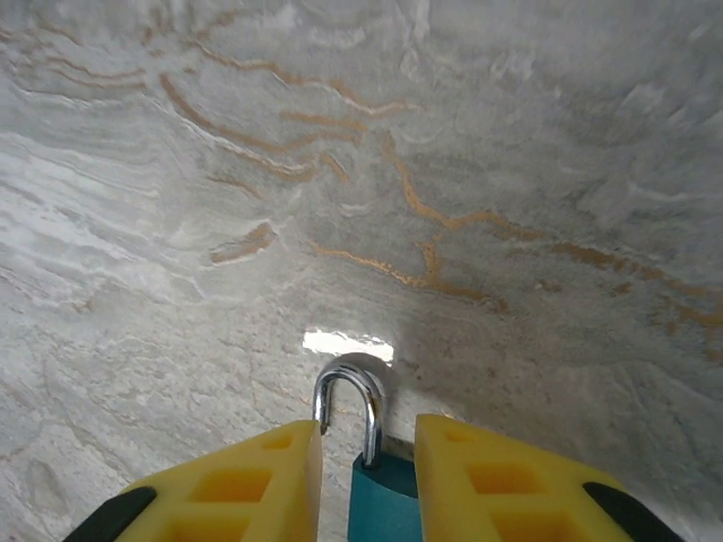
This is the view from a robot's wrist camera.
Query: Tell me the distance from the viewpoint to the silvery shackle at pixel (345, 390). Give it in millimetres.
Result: The depth is 114 millimeters.
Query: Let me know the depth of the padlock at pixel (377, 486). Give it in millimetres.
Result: 104 millimeters, roughly.
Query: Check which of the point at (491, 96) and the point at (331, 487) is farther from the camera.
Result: The point at (331, 487) is deeper.
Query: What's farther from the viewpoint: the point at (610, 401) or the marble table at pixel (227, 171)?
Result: The marble table at pixel (227, 171), by depth.
